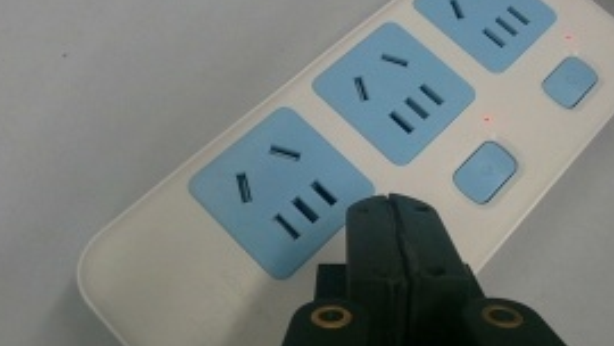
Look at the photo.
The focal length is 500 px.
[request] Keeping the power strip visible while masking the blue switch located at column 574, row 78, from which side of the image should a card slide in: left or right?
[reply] right
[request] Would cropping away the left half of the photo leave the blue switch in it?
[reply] yes
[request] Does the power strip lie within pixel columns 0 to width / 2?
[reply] no
